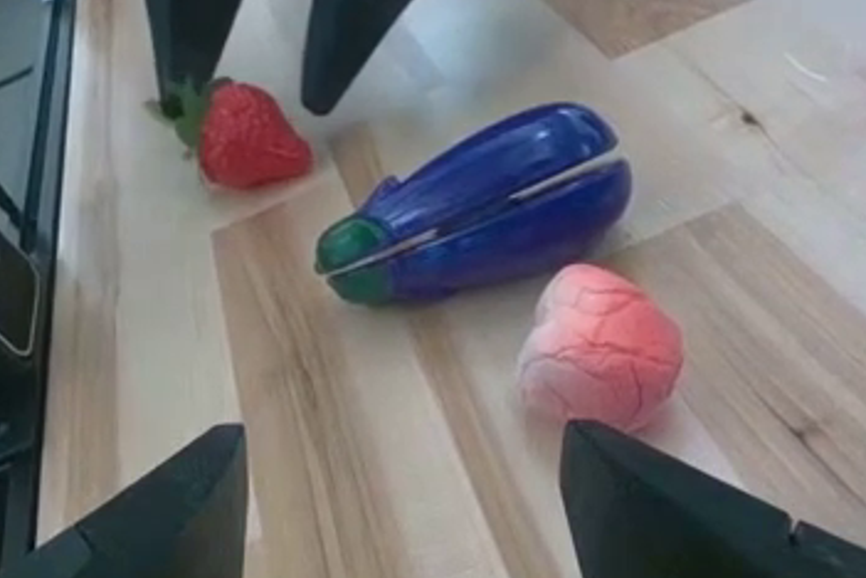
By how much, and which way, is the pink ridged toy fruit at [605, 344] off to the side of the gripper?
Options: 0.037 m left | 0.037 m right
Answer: 0.037 m right
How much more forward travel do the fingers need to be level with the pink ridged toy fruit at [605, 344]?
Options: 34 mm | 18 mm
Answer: 34 mm
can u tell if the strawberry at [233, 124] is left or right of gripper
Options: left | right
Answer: left
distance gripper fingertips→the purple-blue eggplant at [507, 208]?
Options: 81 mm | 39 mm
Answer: 81 mm
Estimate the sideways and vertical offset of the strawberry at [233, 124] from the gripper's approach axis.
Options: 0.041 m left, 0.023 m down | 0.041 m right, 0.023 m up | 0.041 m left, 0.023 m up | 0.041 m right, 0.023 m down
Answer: 0.041 m left, 0.023 m up
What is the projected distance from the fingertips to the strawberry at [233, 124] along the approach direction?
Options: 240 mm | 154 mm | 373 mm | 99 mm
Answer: 154 mm
